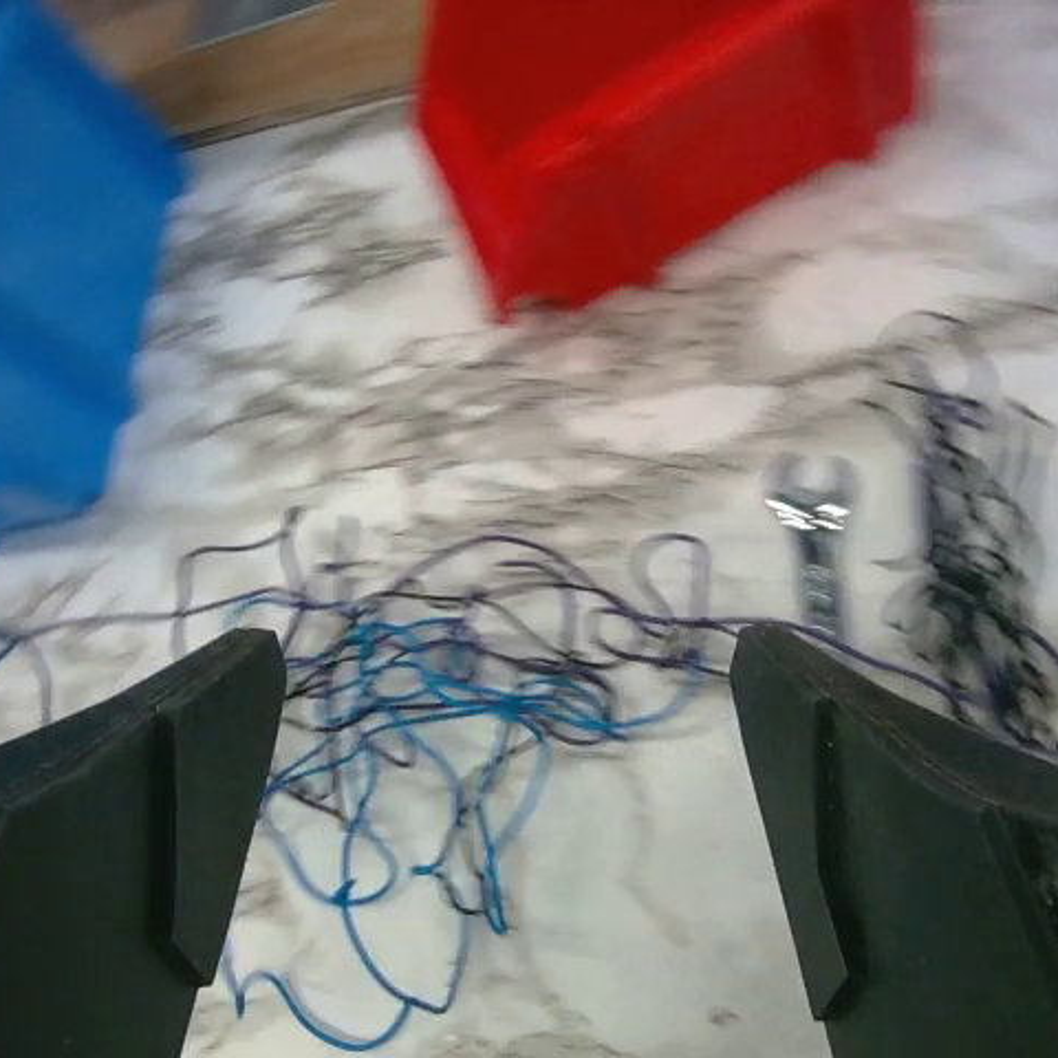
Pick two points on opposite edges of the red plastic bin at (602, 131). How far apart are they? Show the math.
Real size ≈ 15.3 cm
Opposite edges: (435, 158), (840, 158)
Apparent size = 840 - 435 = 405 px
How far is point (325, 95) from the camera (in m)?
0.427
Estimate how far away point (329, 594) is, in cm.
33.2
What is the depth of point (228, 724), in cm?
12.1
